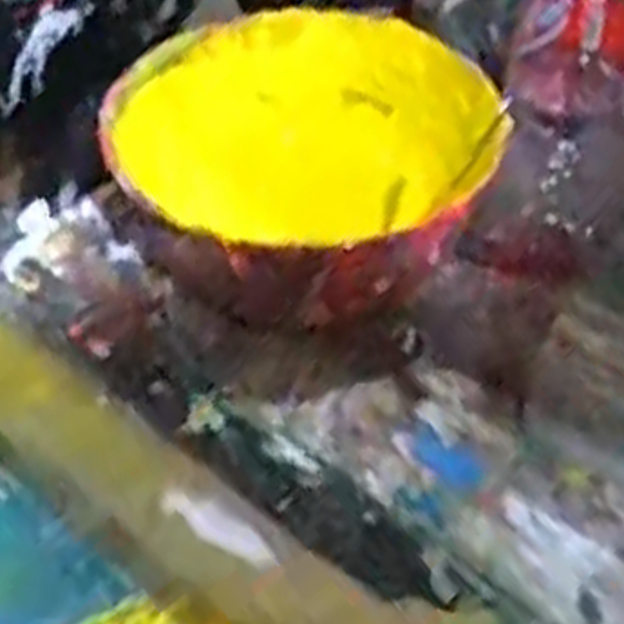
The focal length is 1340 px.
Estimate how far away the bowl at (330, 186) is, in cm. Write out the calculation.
Edges: (97, 134), (512, 134)
True size: about 19.1 cm
Apparent size = 512 - 97 = 415 px
Depth = focal length * true size / apparent size = 1340 * 19.1 / 415 = 61.7 cm
